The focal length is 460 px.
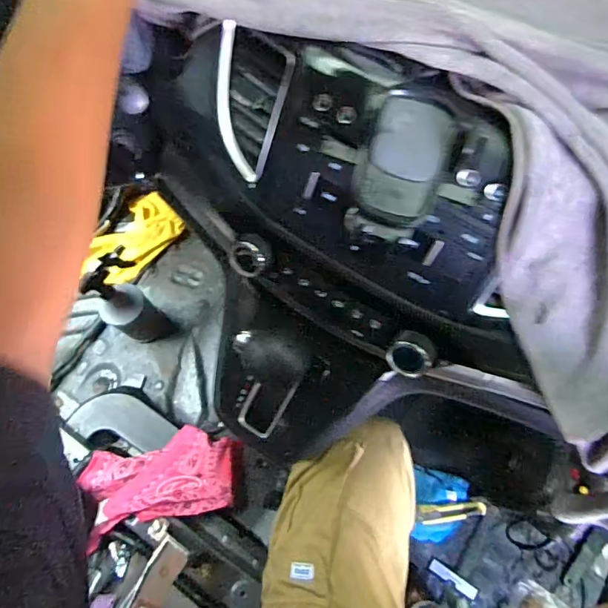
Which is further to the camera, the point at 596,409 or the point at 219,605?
the point at 219,605

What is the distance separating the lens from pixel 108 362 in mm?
1043

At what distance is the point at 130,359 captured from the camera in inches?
41.27

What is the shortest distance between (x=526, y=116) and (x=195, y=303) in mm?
869

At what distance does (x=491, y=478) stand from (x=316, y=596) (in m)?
0.519

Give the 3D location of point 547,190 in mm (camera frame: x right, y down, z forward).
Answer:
(175, -82, 327)

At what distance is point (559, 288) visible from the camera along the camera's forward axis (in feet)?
1.187

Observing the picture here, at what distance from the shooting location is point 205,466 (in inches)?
33.67

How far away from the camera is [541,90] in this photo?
13.02 inches

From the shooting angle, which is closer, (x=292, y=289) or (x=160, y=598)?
(x=292, y=289)

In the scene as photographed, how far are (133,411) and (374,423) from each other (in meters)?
0.535

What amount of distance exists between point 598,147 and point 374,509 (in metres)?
0.462

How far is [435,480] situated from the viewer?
0.915 m

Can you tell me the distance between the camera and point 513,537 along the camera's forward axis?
894mm

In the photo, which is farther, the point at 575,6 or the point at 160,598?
the point at 160,598

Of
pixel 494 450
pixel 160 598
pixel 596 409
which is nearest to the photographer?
pixel 596 409

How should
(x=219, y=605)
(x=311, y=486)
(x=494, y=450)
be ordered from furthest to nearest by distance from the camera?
1. (x=494, y=450)
2. (x=219, y=605)
3. (x=311, y=486)

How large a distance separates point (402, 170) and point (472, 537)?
33.76 inches

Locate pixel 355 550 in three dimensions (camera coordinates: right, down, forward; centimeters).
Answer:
(6.2, 29.7, 54.8)

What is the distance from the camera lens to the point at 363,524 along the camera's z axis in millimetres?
560

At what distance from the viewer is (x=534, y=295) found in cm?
37.0

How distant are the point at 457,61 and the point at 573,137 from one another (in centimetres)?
10.1

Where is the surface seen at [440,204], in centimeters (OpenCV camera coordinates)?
(10.8, -7.9, 36.1)
